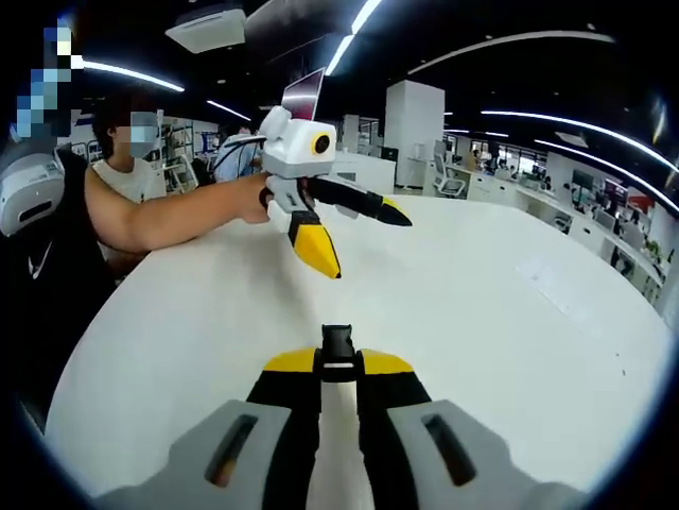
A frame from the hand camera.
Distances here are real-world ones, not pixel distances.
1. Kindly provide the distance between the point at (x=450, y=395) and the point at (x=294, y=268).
21.0 cm
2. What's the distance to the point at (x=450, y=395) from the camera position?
11.6 cm
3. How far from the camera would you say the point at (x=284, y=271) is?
25.5 cm
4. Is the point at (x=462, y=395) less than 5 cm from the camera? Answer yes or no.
no
